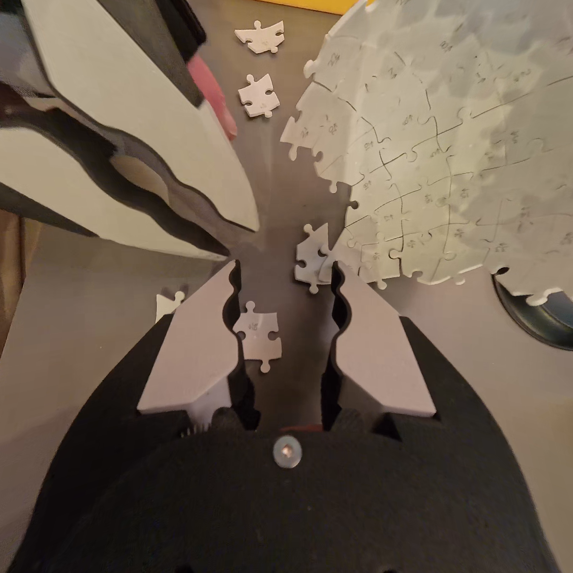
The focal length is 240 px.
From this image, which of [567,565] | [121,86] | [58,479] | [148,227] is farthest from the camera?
[567,565]

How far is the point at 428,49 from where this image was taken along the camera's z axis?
10.4cm

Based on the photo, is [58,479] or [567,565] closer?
[58,479]

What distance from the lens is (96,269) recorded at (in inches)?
5.86

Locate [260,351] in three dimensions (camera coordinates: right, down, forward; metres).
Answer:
(-0.015, 0.038, 0.142)

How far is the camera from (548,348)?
0.501 ft

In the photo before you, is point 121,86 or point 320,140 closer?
point 121,86

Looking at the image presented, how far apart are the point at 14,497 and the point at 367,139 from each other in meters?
0.265

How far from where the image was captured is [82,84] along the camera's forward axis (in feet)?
0.226

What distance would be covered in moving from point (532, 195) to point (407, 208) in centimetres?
5.6

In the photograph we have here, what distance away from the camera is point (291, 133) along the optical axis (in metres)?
0.124

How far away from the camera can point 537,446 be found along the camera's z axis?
0.140 m

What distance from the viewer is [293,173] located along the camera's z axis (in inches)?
6.76

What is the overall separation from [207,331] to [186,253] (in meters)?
0.050

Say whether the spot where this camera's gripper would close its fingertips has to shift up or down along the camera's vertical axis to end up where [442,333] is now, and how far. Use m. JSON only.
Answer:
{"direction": "down", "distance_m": 0.044}

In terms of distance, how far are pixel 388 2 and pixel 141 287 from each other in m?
0.175

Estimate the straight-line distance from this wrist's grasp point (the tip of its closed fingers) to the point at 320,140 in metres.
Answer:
0.071

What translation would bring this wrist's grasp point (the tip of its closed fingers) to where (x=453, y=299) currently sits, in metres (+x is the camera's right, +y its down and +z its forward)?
(0.108, 0.023, 0.005)

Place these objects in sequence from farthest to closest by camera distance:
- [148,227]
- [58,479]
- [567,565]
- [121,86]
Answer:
[567,565] → [148,227] → [121,86] → [58,479]

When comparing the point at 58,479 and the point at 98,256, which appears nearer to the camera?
the point at 58,479

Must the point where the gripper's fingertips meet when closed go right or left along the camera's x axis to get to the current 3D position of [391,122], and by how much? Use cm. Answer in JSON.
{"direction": "right", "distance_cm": 5.7}

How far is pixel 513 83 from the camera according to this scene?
0.102 m

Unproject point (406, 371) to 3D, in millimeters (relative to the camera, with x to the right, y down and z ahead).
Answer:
(36, 25, 71)

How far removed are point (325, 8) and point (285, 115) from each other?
0.113 meters

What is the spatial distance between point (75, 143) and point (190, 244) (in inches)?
2.01

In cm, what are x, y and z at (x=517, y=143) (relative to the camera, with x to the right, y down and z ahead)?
(10.7, -6.6, 11.2)

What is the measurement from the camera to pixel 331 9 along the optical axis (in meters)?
0.204
